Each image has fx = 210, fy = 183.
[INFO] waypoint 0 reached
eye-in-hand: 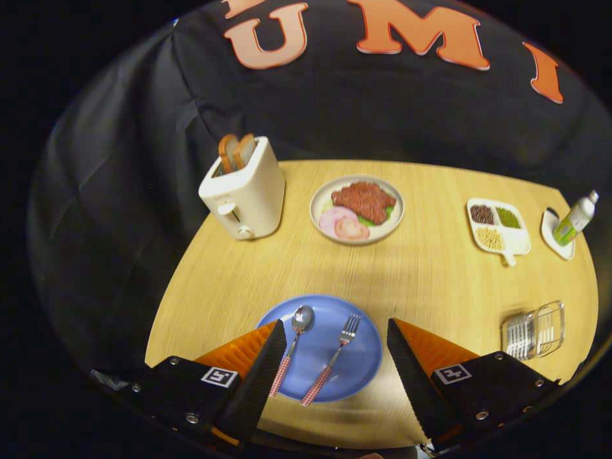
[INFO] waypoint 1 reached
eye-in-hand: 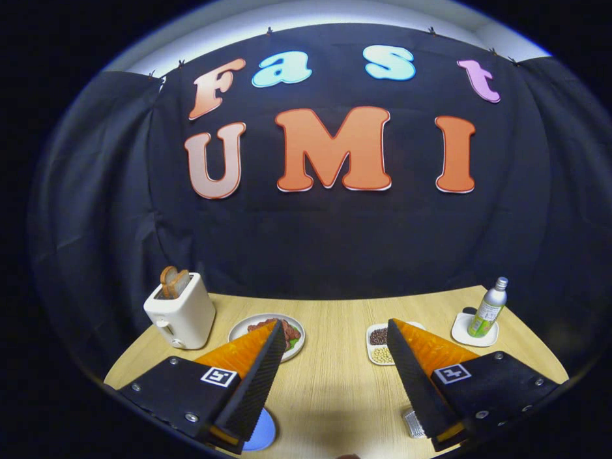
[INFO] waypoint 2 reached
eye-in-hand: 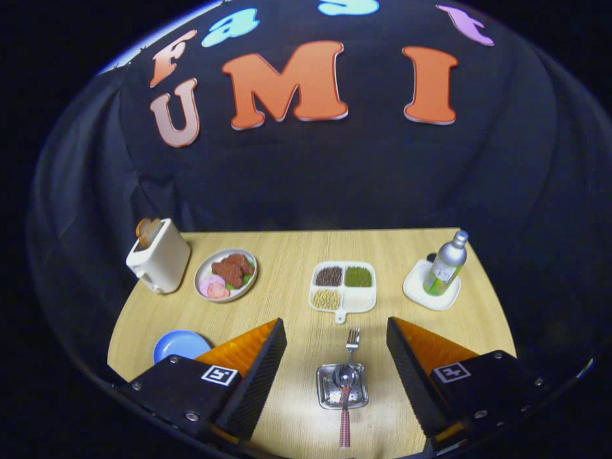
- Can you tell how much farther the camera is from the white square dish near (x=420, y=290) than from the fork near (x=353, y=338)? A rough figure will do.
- 0.07 m
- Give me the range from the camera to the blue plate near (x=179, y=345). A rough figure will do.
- 0.37 m
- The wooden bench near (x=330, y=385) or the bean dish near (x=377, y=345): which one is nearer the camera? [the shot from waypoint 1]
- the wooden bench
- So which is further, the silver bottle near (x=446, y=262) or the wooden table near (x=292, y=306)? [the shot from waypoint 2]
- the wooden table
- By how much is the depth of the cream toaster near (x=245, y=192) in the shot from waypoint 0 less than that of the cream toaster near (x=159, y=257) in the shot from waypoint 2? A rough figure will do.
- 0.14 m
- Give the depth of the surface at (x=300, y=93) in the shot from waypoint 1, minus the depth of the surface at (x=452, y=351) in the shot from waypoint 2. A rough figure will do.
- 0.48 m
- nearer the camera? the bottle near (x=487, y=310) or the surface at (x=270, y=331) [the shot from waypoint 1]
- the surface at (x=270, y=331)
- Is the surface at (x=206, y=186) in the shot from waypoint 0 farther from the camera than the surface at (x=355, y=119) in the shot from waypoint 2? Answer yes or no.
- no
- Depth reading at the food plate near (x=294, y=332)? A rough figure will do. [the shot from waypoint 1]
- 0.48 m
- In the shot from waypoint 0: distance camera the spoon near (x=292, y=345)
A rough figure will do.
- 0.29 m
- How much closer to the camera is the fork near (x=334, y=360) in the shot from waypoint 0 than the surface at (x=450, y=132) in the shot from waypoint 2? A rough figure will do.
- 0.17 m
